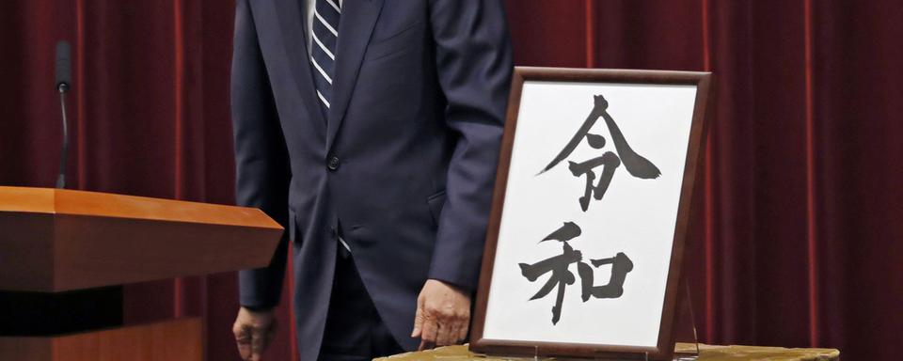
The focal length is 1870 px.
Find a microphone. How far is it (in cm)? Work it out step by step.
Pixel: (62, 91)
Edges: (62, 187), (64, 40)
Span in pixels = √((64 − 62)² + (187 − 40)²) = 147 px
Physical span ≈ 36.0 cm
Depth = focal length × physical span / span in pixels = 1870 × 36.0 / 147 = 458.0 cm
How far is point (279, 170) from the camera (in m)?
4.69
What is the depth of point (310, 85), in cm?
438.3
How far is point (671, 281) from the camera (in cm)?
343.0
